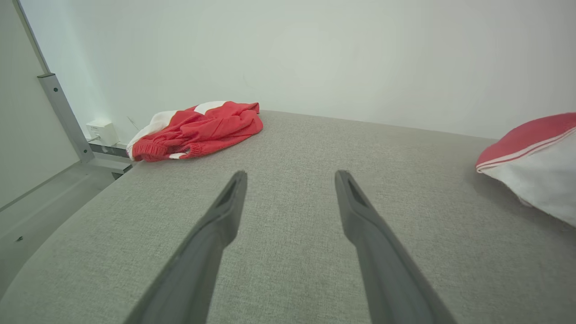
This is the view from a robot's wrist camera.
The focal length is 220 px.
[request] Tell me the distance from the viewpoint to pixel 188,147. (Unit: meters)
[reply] Roughly 0.313 m.
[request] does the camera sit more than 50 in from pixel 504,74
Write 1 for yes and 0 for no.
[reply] 0
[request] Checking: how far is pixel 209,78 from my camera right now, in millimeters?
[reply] I'd say 666 mm.
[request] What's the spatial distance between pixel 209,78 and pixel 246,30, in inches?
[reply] Somewhere around 7.0 in.
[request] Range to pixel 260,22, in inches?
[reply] Pixel 260,22 sits about 22.6 in away.
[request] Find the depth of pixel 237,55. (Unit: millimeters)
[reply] 620 mm or so.
